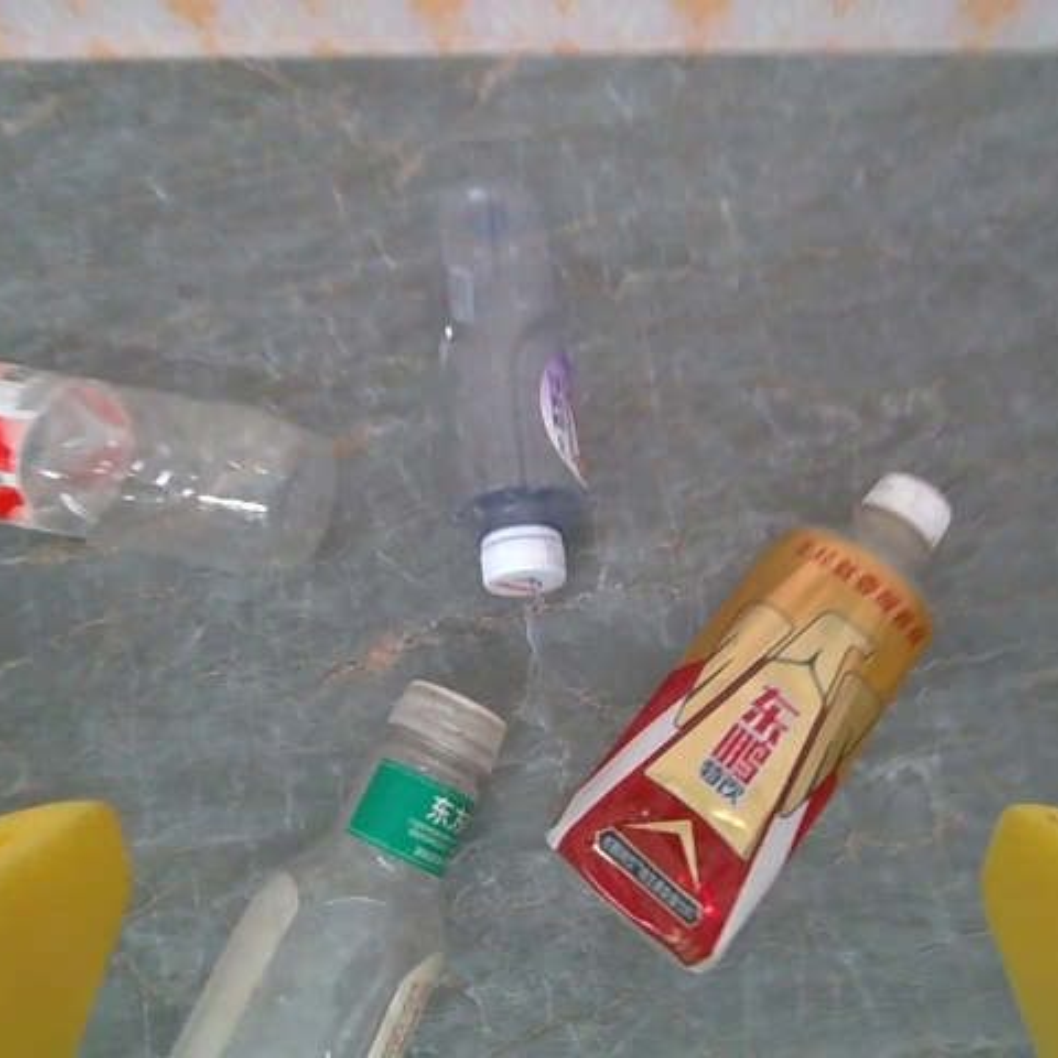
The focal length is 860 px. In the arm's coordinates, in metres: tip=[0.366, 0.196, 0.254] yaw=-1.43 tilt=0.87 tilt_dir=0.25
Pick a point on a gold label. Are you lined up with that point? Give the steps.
Gold label: at (805, 666)
Spot straight below the gripper: (630, 875)
Offset right in the picture ≈ 0.057 m
Offset up in the picture ≈ 0.061 m
Picture right, in the arm's axes = (cos(yaw), sin(yaw)) = (cos(-1.43), sin(-1.43)) = (0.140, -0.990)
Picture up, in the arm's axes = (-sin(yaw), cos(yaw)) = (0.990, 0.140)
Move = offset right * picture right + offset up * picture up = 0.057 * (0.140, -0.990) + 0.061 * (0.990, 0.140) = (0.068, -0.048) m
New position = tip + move = (0.366, 0.196) + (0.068, -0.048) = (0.434, 0.148) m
Length of the move = sqrt(0.068^2 + (-0.048)^2) = 0.083 m
Lined up (within 0.02 m)? 0.083 >= 0.02, so no
